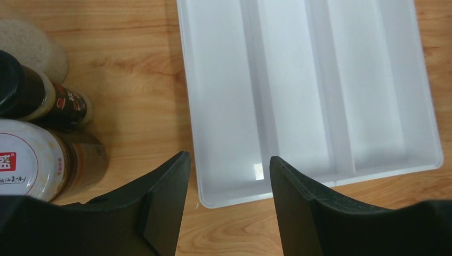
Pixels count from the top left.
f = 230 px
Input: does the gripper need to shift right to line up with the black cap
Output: no
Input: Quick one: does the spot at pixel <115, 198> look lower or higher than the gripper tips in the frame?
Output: lower
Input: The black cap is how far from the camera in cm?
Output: 13.2 centimeters
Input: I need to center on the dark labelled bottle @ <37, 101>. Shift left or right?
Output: left
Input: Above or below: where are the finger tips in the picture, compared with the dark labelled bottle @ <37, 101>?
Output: below
